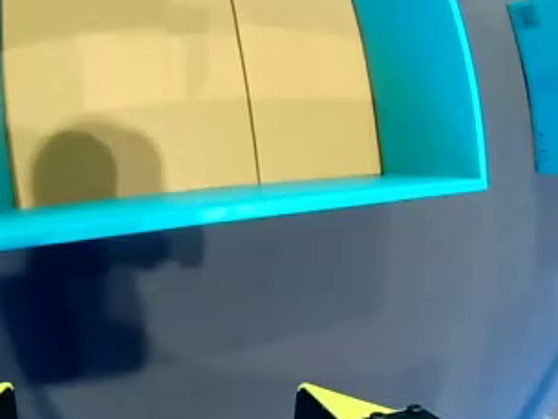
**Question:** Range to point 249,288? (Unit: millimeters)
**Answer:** 358 mm

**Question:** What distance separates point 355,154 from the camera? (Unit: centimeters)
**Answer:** 39.7 cm

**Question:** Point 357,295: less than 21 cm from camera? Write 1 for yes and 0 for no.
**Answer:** 0

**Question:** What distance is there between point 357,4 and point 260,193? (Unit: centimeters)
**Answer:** 27.9 cm

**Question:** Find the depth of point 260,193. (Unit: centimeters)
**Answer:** 24.7 cm

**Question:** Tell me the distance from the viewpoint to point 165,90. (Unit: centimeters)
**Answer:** 30.9 cm

